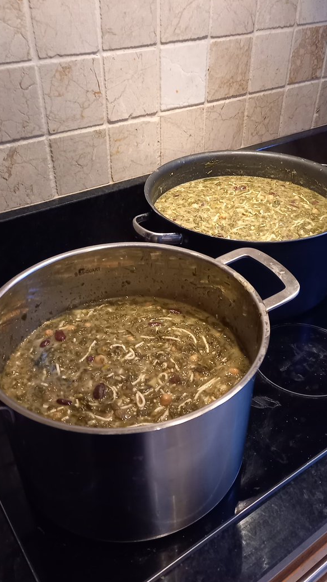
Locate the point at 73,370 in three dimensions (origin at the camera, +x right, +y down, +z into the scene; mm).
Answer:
(-133, 117, 739)

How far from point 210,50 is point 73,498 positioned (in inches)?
38.4

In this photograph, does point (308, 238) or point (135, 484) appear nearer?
point (135, 484)

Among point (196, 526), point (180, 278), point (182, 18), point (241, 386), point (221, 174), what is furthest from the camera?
point (221, 174)

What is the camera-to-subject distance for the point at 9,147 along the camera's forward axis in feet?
3.09

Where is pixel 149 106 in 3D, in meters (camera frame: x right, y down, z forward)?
(-0.03, -0.40, 1.10)

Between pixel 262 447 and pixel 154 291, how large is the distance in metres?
0.31

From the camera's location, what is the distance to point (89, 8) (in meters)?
0.91

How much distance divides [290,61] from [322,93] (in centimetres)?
19

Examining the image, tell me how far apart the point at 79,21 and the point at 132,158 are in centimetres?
30

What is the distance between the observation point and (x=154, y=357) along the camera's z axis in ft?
2.50

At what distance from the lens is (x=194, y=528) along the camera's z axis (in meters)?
0.63

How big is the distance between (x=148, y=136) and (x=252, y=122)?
34 cm

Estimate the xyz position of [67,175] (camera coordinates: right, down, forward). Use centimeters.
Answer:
(-20, -24, 105)

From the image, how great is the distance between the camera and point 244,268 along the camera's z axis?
878 mm

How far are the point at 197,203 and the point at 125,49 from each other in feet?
1.16

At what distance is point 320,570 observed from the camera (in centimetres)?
77

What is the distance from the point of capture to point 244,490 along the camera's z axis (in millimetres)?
676

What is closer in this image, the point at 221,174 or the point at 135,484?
the point at 135,484

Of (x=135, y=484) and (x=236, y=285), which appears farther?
(x=236, y=285)

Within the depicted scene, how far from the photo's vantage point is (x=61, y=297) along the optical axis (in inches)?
32.6

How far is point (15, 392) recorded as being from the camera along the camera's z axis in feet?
2.30

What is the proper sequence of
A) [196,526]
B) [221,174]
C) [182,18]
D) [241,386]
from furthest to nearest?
[221,174]
[182,18]
[196,526]
[241,386]
